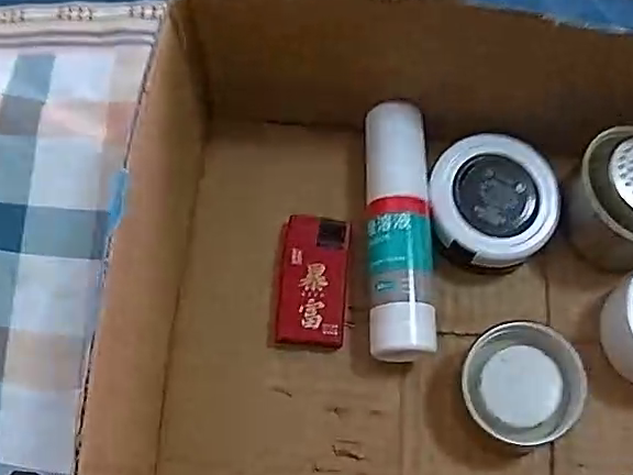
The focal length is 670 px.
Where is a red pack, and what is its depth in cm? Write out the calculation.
Location: (310, 282)
Edges: (308, 348), (314, 216)
Size in pixels = √((314 − 308)² + (348 − 216)²) = 132 px
Actual size ≈ 7.1 cm
Depth = focal length × actual size ÷ size in pixels = 670 × 7.1 ÷ 132 = 36.0 cm
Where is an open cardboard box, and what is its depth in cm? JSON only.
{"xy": [137, 213], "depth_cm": 26.6}
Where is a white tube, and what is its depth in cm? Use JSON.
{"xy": [398, 235], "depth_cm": 33.3}
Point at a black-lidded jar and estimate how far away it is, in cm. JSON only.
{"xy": [495, 197], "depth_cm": 35.2}
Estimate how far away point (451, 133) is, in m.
0.382
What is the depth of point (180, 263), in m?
0.343
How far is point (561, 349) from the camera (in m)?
0.324
